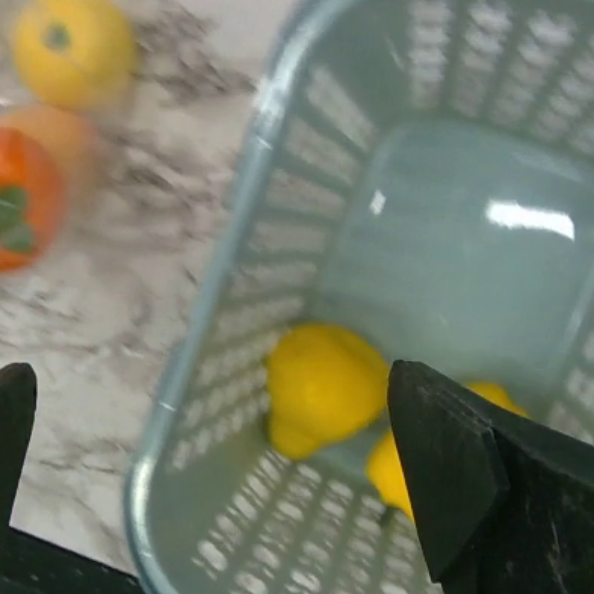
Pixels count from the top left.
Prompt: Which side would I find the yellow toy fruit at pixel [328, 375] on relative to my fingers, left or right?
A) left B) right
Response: B) right

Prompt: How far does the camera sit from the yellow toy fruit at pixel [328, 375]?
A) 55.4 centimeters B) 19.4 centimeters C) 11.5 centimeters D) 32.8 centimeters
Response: D) 32.8 centimeters

